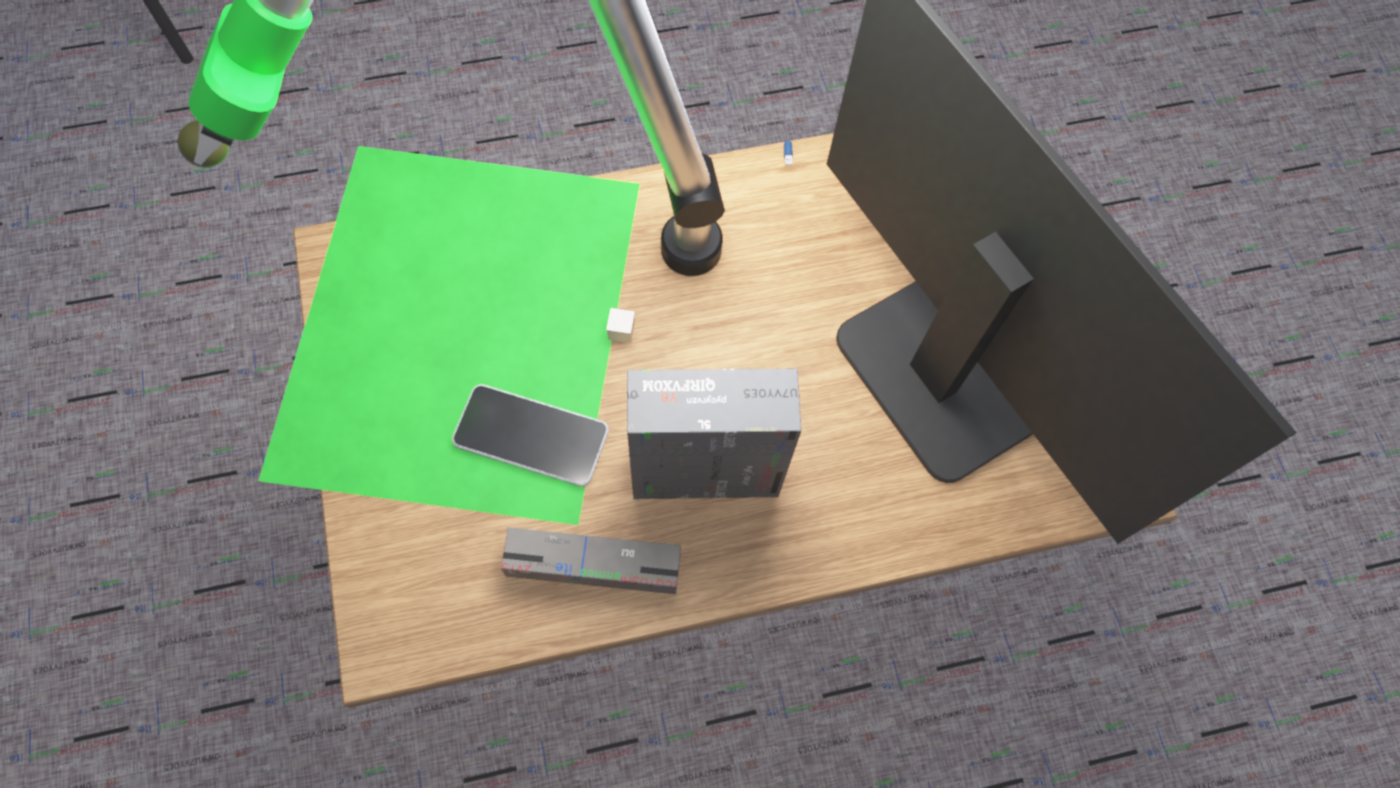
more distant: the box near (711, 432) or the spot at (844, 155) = The spot at (844, 155).
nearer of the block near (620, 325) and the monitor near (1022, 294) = The monitor.
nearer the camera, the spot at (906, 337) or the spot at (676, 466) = The spot at (676, 466).
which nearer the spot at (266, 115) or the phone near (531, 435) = The spot at (266, 115).
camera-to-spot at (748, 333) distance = 1.234 m.
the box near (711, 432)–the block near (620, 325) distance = 0.279 m.
